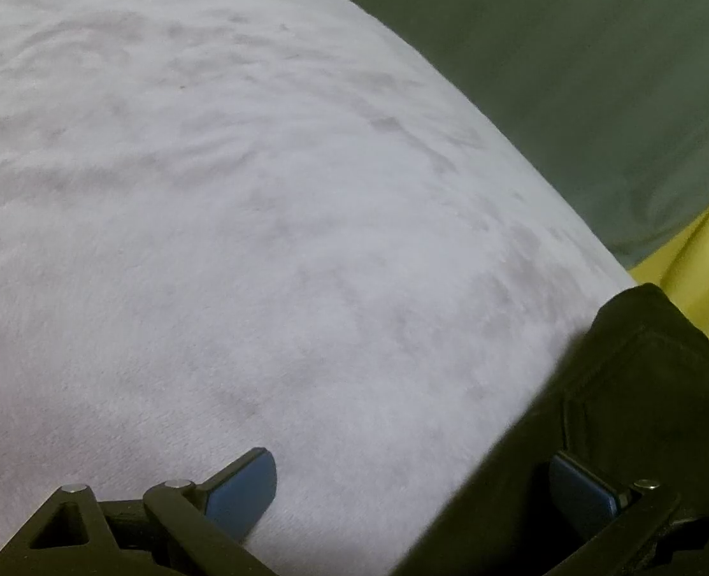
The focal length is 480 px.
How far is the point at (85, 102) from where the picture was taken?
about 8.8 in
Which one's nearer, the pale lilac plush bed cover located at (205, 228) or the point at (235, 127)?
the pale lilac plush bed cover located at (205, 228)
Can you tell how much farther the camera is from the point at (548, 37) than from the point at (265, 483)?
about 33.2 in
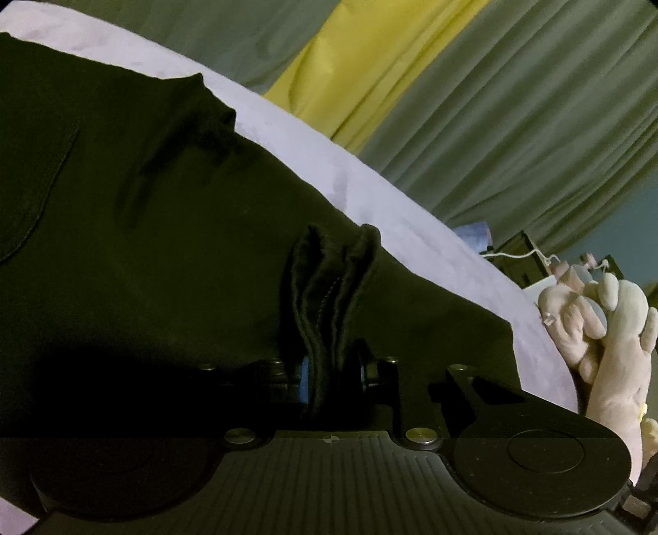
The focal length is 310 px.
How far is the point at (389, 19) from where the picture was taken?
about 24.2 in
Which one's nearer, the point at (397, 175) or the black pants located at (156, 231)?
the black pants located at (156, 231)
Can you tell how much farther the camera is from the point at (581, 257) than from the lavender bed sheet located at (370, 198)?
about 36.8 in
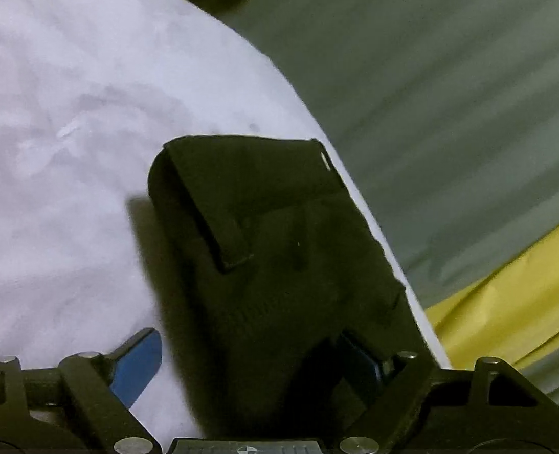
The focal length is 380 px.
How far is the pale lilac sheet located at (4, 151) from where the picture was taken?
about 5.6 in
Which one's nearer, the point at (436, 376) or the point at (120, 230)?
the point at (436, 376)
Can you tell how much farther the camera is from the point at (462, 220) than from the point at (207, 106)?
about 27.5 in
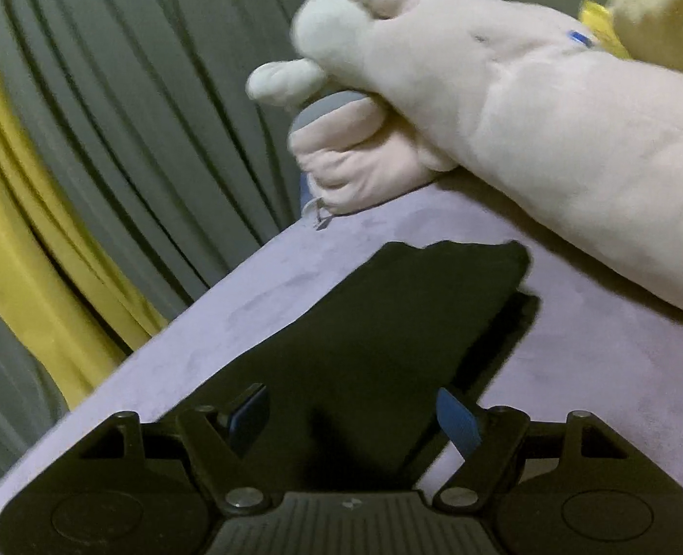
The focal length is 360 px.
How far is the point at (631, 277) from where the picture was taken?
about 7.2 in
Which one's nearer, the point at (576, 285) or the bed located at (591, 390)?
the bed located at (591, 390)
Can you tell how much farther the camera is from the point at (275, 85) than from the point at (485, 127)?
about 5.2 in
